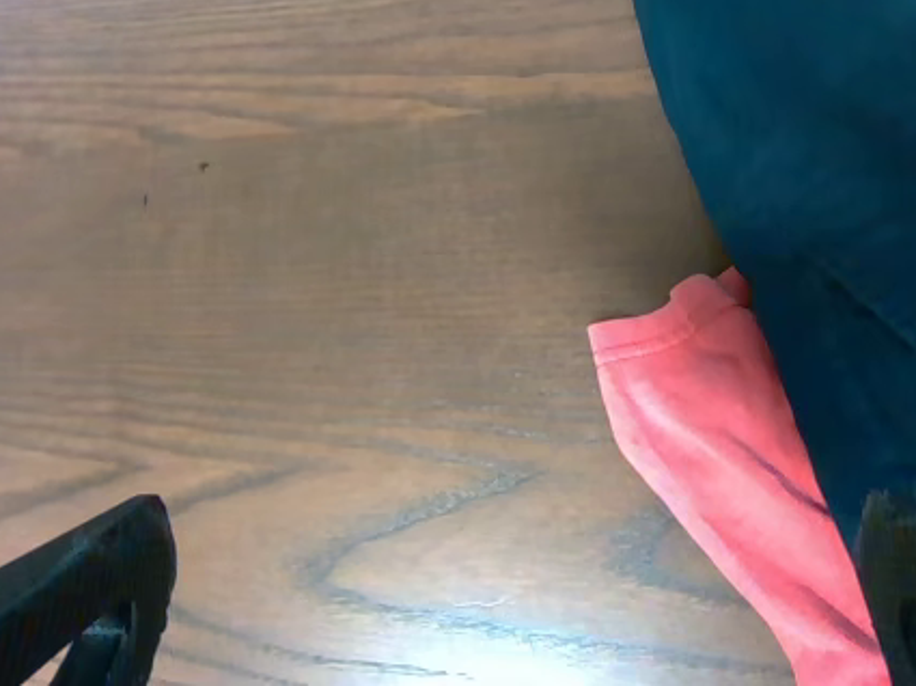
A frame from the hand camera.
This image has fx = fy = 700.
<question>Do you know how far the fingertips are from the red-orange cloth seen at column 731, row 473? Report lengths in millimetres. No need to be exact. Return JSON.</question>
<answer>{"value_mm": 200}</answer>
